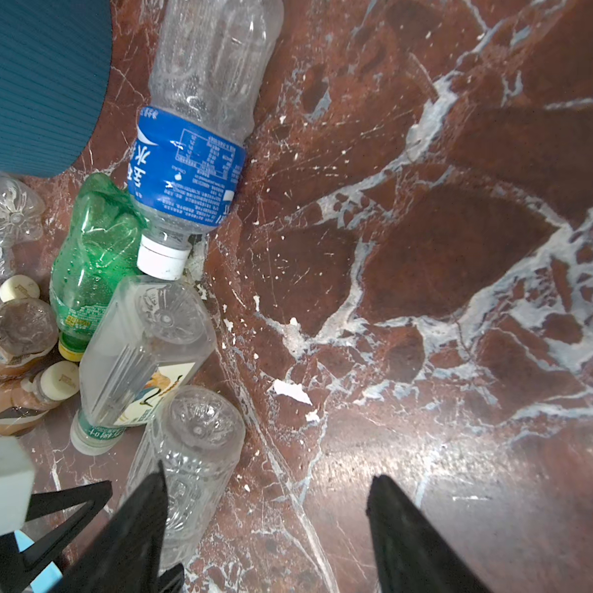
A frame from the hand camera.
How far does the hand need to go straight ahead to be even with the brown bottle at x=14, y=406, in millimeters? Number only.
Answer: 183
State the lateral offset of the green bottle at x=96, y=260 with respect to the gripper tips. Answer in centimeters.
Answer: left by 10.8
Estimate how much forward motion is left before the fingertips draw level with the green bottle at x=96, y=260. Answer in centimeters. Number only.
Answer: 14.9
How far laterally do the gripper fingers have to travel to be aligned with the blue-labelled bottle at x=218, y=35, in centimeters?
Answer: left by 2.0
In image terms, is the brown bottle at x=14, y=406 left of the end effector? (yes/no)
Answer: yes
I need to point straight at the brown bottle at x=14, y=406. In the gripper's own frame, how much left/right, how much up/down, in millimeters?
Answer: left by 235, down by 141
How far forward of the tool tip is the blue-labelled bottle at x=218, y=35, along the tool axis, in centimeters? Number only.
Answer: 14.1
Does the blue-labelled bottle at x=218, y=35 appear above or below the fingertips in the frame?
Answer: above
